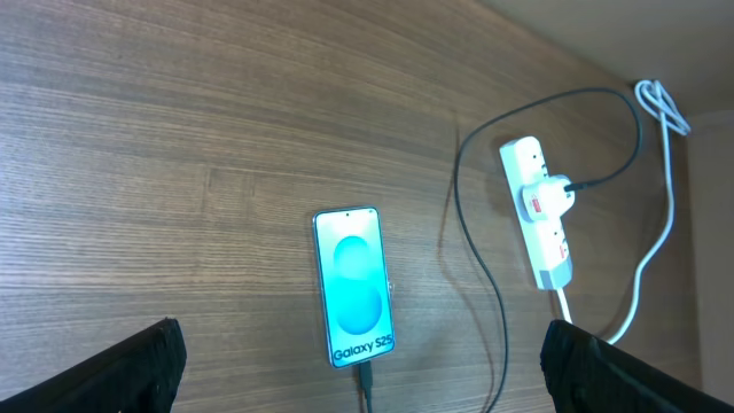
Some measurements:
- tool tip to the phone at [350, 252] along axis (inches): 9.2
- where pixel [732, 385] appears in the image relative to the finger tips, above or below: below
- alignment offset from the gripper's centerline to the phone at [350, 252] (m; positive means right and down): [-0.017, 0.126]
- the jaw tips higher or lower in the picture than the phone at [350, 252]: lower
